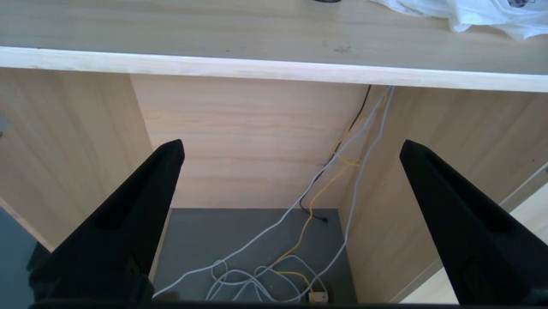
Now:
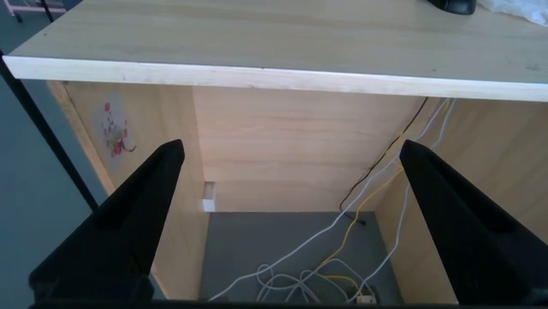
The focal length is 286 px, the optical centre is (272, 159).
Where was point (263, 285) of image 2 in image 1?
[215, 280]
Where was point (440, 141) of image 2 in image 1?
[381, 134]
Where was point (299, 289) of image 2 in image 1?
[251, 285]
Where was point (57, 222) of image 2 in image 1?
hidden
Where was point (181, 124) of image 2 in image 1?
[108, 116]
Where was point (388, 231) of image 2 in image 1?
[347, 228]
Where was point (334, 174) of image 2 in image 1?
[289, 170]
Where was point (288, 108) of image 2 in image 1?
[230, 103]
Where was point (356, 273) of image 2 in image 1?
[311, 269]
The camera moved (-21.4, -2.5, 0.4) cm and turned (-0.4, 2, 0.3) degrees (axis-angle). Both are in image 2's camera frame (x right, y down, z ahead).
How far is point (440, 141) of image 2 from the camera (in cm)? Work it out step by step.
Match in image 1: (381, 134)
Lens distortion: small
Without the rotation = (381, 134) rotated by (0.4, -2, -0.3) degrees = (370, 132)
Shift in x = 370 - 440 = -70 px
Pixels from centre = 370 - 272 = 98 px
Depth = (focal length * move right - pixels from centre * move ahead) / shift = (286 * (-21.4) - 98 * 0.4) / (-70) = (-6120.4 - 39.2) / (-70) = -6159.6 / (-70) = 88.0 cm
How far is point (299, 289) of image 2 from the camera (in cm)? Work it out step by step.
Match in image 1: (251, 285)
Lens distortion: small
Without the rotation = (251, 285) rotated by (0.4, -2, -0.3) degrees = (242, 283)
Shift in x = 242 - 299 = -57 px
Pixels from centre = 242 - 272 = -30 px
Depth = (focal length * move right - pixels from centre * move ahead) / shift = (286 * (-21.4) - (-30) * 0.4) / (-57) = (-6120.4 - (-12)) / (-57) = -6108.4 / (-57) = 107.2 cm
